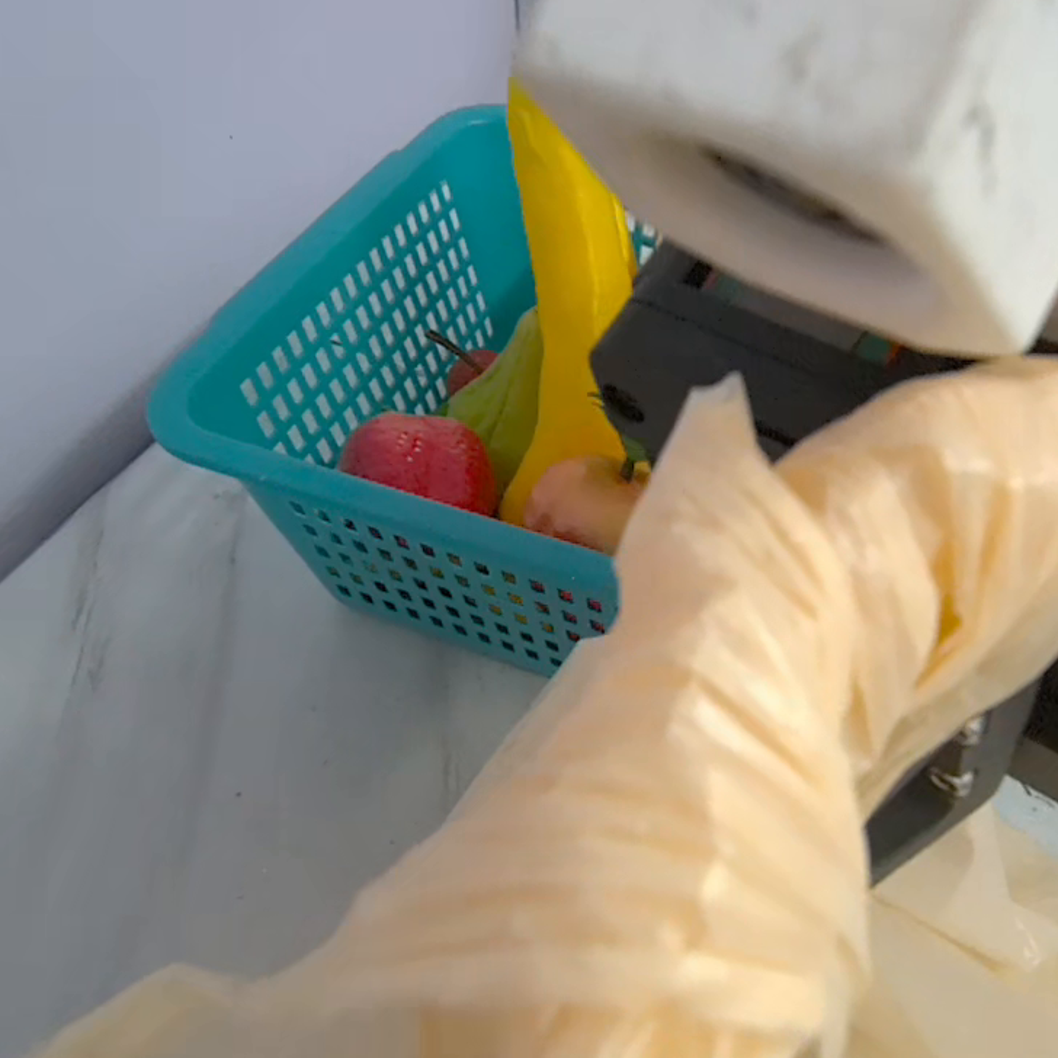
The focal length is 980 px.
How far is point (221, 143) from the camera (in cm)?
49.3
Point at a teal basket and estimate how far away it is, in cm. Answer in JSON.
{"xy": [314, 352], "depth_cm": 40.4}
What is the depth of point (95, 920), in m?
0.339
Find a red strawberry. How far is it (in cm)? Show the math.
Pixel: (422, 455)
Endpoints: (353, 432), (493, 476)
Span in pixels = √((493 − 353)² + (476 − 432)²) = 147 px
True span ≈ 5.4 cm
Distance = focal length × true span ÷ span in pixels = 980 × 5.4 ÷ 147 = 36.0 cm
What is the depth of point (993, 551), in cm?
9.1
